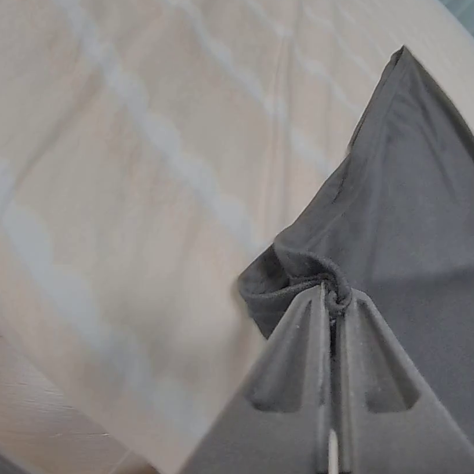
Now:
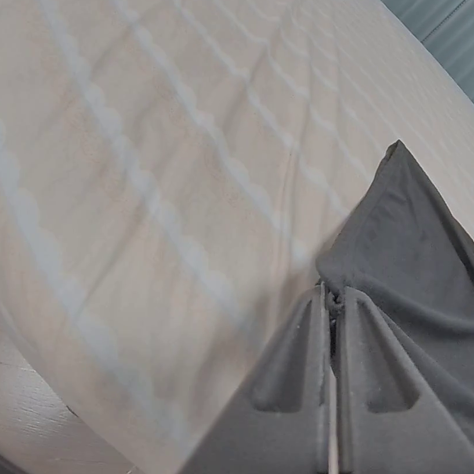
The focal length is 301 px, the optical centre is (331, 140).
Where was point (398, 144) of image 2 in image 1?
[404, 51]
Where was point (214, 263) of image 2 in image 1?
[189, 144]
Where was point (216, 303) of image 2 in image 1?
[191, 192]
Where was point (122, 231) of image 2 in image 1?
[70, 103]
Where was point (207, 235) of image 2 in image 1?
[181, 112]
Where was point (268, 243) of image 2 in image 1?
[261, 127]
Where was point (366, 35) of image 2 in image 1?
out of view
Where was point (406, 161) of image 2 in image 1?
[414, 68]
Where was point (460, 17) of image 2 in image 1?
out of view
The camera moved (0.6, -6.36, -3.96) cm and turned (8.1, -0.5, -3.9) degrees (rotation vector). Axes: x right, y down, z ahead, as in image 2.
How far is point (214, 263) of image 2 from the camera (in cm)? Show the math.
Same point in image 1: (189, 144)
Lens distortion: too large to triangulate
Depth by eye: about 18.1 cm
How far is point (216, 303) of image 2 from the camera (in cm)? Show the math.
Same point in image 1: (191, 192)
Lens distortion: too large to triangulate
Depth by eye: about 16.6 cm
